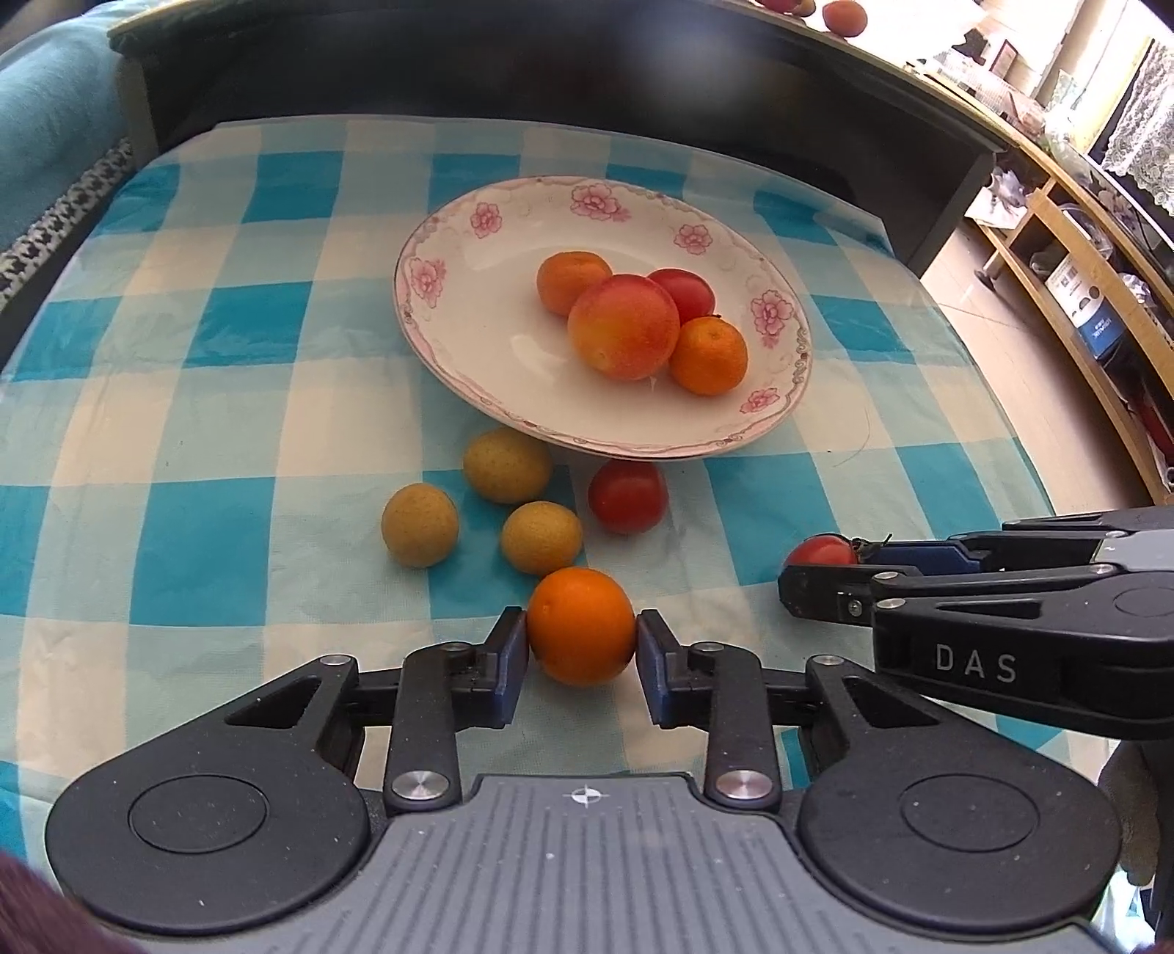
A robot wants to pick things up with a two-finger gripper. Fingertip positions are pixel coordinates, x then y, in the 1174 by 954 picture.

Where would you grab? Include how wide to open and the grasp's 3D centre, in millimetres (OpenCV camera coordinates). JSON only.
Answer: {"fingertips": [[353, 538], [489, 533]], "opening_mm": 47, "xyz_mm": [-55, 13, 178]}

